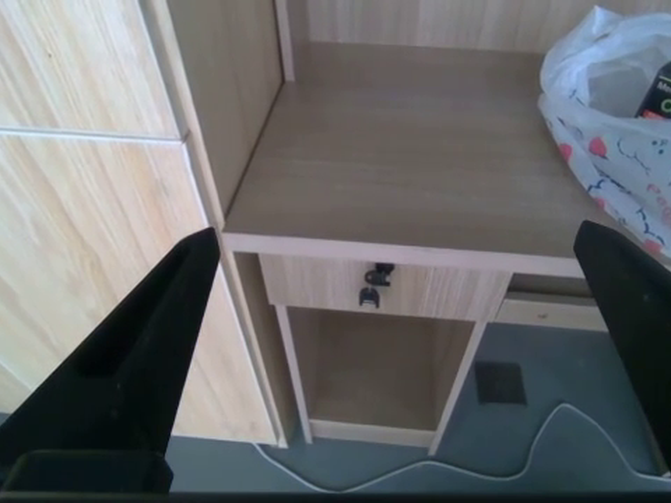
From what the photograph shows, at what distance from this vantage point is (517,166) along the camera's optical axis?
21.04 inches

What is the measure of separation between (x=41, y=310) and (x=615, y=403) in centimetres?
111.2

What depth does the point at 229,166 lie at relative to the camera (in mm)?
491

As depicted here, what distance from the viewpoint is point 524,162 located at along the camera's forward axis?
0.54 m

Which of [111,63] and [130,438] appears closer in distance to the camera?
[130,438]

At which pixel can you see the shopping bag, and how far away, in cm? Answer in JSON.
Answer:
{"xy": [667, 132], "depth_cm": 41.4}

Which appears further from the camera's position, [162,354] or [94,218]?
[94,218]

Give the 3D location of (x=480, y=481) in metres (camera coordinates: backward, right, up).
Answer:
(-0.916, 0.297, -0.472)

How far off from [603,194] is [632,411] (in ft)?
2.52

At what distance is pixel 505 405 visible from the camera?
0.99 m

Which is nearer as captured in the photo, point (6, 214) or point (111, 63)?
point (111, 63)

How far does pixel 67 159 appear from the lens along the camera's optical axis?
0.43 metres

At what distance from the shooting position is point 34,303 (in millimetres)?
617

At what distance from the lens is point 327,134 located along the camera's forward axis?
581 millimetres

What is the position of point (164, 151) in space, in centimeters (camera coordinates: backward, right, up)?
(-40.8, -14.8, 8.6)

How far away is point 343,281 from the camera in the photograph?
0.52m

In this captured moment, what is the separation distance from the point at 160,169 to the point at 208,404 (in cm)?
50.0

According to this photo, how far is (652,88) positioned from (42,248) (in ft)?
2.35

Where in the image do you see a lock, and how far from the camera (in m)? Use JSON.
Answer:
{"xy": [380, 280], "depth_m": 0.491}
